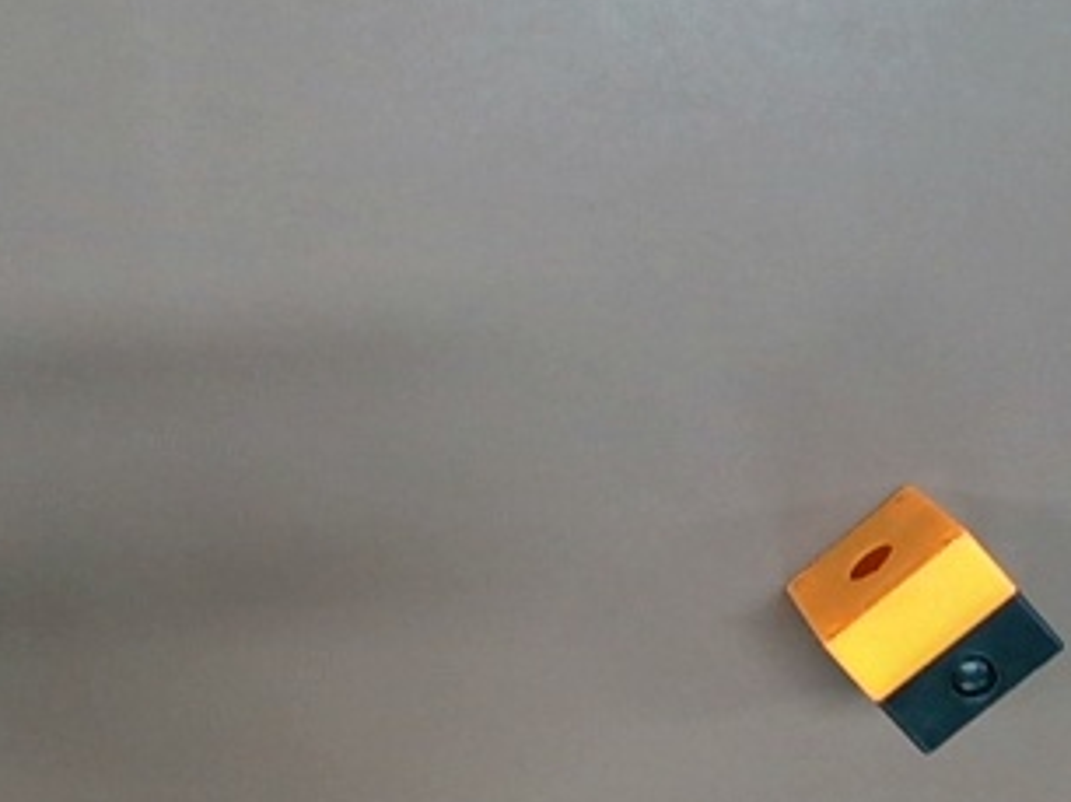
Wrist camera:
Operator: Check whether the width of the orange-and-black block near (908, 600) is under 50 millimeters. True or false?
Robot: False
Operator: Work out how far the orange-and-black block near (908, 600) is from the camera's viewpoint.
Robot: Somewhere near 0.534 meters.
